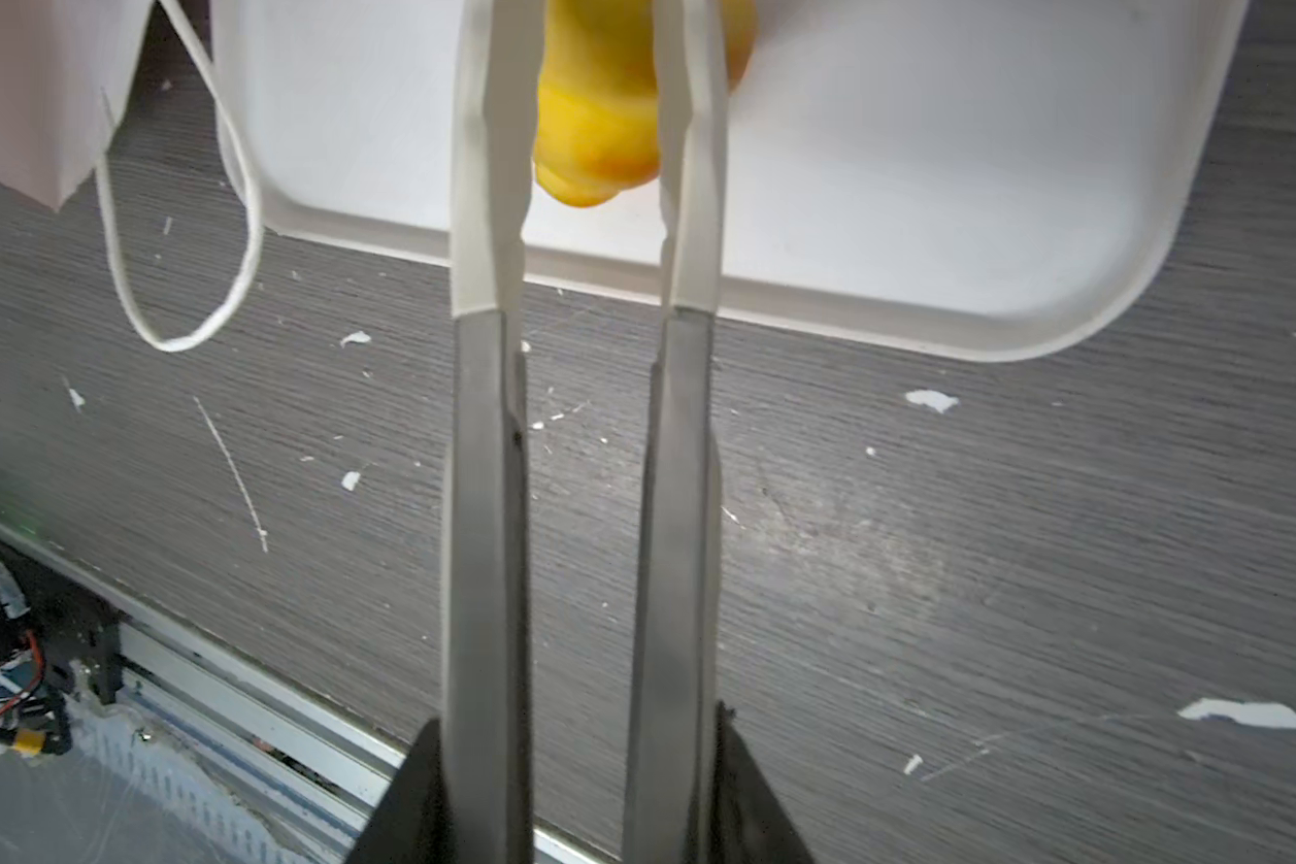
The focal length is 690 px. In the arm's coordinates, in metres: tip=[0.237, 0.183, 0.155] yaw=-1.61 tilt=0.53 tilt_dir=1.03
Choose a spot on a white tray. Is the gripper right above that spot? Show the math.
White tray: pixel (998, 4)
Where the gripper would land: (779, 431)
Gap right in the image ≈ 0.047 m
Gap up in the image ≈ 0.113 m
Image right, in the arm's axes = (cos(yaw), sin(yaw)) = (cos(-1.61), sin(-1.61)) = (-0.039, -0.999)
Image up, in the arm's axes = (-sin(yaw), cos(yaw)) = (0.999, -0.039)
Move = gap right * image right + gap up * image up = 0.047 * (-0.039, -0.999) + 0.113 * (0.999, -0.039) = (0.111, -0.051) m
Goal = tip + move = (0.237, 0.183) + (0.111, -0.051) = (0.348, 0.132) m
Length of the move = sqrt(0.111^2 + (-0.051)^2) = 0.122 m
Lined up (within 0.02 m)? 0.122 >= 0.02, so no
